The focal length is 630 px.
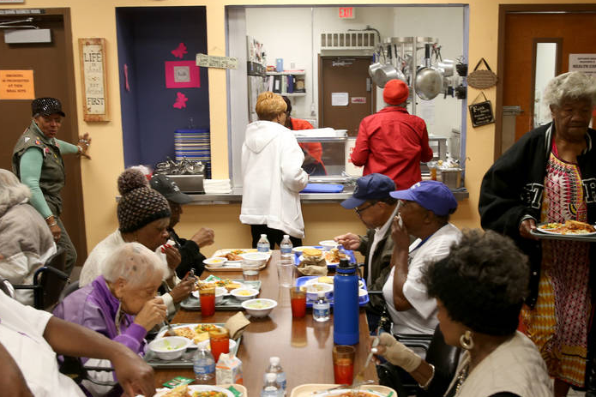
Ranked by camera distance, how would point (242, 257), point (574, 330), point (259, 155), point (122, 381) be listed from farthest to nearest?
point (259, 155), point (242, 257), point (574, 330), point (122, 381)

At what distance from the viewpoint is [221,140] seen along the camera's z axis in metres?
5.56

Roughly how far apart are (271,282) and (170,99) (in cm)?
325

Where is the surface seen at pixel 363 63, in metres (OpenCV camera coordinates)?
(0.74, -1.52, 7.16)

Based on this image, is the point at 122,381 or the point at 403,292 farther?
the point at 403,292

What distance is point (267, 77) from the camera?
7.27 meters

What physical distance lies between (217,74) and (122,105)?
87 centimetres

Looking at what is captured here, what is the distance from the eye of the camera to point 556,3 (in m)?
5.27

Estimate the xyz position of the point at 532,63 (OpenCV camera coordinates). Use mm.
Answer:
(2029, -1166, 5439)

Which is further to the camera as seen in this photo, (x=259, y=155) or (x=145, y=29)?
(x=145, y=29)

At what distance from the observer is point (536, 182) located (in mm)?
2690

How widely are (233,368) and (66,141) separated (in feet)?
14.0

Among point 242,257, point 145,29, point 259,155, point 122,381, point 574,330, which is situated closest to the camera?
point 122,381

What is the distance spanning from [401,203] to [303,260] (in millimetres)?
905

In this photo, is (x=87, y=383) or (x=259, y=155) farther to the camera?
(x=259, y=155)

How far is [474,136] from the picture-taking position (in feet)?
17.8

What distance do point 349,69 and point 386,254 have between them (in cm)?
432

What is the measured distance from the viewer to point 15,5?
549 centimetres

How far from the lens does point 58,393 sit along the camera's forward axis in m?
1.81

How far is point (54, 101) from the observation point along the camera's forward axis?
4703 mm

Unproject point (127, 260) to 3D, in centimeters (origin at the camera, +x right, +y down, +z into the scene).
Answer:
(-63, 23, 236)

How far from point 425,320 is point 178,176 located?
10.3ft

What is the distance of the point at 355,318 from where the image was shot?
7.77 feet
